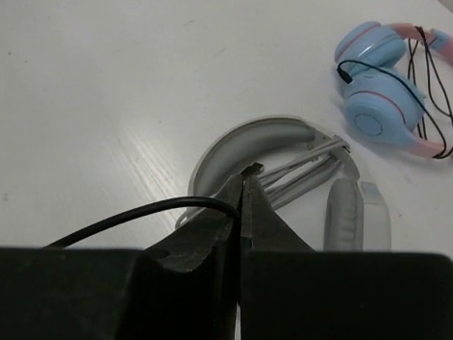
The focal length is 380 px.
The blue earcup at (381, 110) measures 8.5 cm across.
